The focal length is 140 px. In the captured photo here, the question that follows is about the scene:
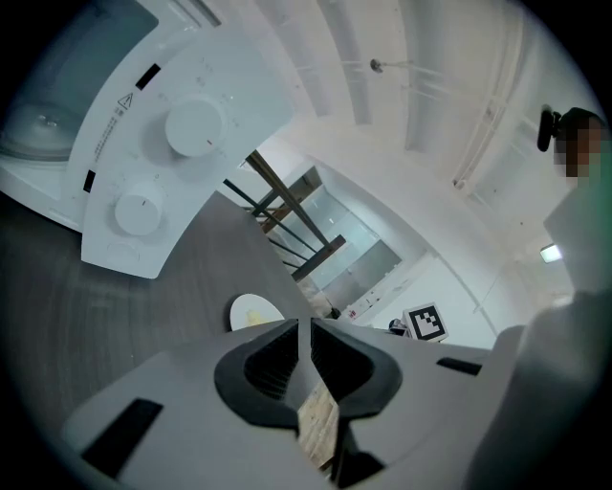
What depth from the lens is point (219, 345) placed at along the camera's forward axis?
0.198 feet

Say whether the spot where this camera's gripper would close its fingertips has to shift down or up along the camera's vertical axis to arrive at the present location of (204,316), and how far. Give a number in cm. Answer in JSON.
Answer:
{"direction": "down", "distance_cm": 5.2}

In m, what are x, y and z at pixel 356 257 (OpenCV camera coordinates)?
(1.507, 0.273, 4.118)

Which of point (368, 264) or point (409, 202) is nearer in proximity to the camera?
point (409, 202)

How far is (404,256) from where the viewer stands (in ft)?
11.400

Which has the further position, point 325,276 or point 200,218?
point 325,276

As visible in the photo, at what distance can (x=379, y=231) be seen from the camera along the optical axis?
392.6cm

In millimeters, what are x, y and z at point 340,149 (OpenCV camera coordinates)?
(850, -2334, 2986)

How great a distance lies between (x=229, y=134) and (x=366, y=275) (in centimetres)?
423.8

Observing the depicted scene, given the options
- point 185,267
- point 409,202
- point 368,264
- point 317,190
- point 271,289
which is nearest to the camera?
point 185,267

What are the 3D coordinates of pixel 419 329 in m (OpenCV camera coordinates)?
(0.174, 0.123, 0.170)

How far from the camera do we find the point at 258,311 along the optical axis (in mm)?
296

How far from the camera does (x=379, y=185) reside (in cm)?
243.1

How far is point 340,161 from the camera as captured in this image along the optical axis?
2.896m

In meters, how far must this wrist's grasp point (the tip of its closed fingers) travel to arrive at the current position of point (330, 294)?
4.209

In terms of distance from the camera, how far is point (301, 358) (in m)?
0.293

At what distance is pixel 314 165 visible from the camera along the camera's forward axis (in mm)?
4023

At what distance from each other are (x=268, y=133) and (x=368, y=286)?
4.195 m

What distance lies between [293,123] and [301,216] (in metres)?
4.812

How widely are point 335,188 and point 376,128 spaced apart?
81.16 inches

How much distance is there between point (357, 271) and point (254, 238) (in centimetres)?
382.6

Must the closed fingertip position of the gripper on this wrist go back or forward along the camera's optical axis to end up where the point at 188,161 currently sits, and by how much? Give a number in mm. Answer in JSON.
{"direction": "back", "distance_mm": 24}

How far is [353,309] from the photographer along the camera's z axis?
9.966ft

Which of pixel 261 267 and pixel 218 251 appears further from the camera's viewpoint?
pixel 261 267

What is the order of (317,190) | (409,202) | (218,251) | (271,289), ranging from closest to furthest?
(218,251) < (271,289) < (409,202) < (317,190)

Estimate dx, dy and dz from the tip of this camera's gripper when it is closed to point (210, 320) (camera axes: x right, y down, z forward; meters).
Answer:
(-0.156, 0.059, 0.082)

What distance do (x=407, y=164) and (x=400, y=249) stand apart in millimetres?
2158
